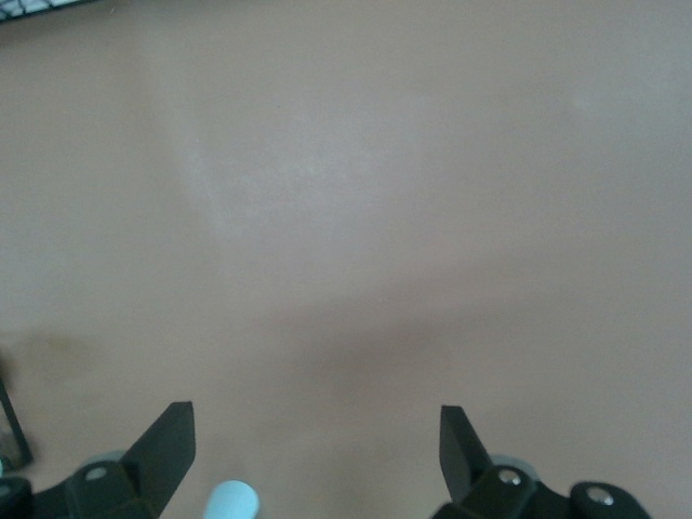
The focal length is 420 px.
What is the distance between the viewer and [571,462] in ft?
2.12

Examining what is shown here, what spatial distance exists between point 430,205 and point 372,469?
0.42m

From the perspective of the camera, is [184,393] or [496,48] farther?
[184,393]

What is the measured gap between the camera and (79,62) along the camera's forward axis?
59.0 cm

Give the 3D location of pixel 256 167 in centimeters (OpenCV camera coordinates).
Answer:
(-13.3, -13.6, 60.4)

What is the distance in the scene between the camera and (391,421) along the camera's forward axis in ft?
2.10

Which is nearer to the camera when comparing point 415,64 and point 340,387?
point 415,64

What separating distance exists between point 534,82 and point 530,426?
51.1 centimetres

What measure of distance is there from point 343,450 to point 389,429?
0.260 ft

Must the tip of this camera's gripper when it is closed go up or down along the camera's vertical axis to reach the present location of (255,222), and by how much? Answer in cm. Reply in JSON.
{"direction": "up", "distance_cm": 11.7}

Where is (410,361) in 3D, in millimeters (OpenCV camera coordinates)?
(93, 151, 631)

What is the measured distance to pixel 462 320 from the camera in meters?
0.62

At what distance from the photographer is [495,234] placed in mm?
610

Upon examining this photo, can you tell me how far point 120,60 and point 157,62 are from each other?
0.05 metres

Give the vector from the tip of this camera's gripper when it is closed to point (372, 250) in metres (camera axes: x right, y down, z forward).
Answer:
(0.046, -0.076, 0.450)

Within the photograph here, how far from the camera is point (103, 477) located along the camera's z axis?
0.343 feet

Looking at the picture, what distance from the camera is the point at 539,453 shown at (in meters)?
0.65

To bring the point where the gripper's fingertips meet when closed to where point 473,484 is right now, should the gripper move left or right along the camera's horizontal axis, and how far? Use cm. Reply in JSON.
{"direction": "right", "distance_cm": 4.5}

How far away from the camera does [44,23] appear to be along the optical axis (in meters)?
0.59

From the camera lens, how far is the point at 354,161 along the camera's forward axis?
0.60 metres

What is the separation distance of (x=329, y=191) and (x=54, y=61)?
0.43 meters

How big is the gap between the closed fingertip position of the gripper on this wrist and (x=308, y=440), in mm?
531

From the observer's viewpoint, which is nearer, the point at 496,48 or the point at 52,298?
the point at 496,48

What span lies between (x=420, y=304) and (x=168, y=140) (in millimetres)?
438

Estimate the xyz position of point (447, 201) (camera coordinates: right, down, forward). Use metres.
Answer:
(0.142, -0.086, 0.606)
